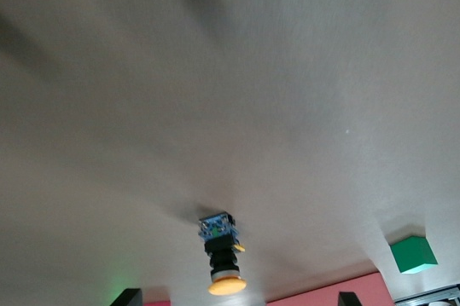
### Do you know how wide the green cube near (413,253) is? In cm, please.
roughly 6.3 centimeters

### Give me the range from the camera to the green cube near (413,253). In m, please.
roughly 0.559 meters

